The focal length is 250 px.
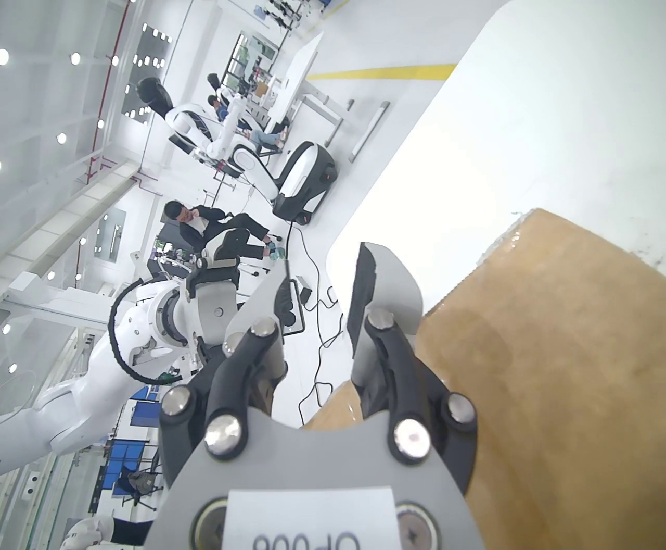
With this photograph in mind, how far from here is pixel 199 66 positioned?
17.340 ft

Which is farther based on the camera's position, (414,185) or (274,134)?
(274,134)

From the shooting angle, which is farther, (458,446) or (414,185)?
(414,185)

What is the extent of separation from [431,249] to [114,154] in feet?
27.063

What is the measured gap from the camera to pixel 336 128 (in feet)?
7.675

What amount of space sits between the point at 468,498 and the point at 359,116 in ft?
7.859

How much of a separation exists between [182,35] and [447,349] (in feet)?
24.872

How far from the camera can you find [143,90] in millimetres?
1540

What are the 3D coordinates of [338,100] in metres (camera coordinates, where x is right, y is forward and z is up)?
(0.129, 2.613, 1.737)

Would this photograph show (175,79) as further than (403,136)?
Yes

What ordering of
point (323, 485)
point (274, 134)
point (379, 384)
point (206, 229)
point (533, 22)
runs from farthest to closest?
point (274, 134) → point (206, 229) → point (533, 22) → point (379, 384) → point (323, 485)

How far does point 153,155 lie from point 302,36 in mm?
4421

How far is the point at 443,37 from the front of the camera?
1.502 metres

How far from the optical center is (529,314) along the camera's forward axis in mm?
97

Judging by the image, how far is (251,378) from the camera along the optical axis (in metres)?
0.066

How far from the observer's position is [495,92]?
0.335 metres

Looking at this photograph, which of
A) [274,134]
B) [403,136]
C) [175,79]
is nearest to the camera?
[403,136]

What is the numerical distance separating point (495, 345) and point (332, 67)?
3993 mm

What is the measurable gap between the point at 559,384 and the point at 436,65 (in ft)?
6.498

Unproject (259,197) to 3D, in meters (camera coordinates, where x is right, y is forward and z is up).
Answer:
(-1.081, 4.024, 1.051)

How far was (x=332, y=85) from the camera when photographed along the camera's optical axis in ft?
9.505

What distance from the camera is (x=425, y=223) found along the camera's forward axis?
373mm

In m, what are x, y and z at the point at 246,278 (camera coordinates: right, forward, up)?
(-1.003, 3.125, -0.198)
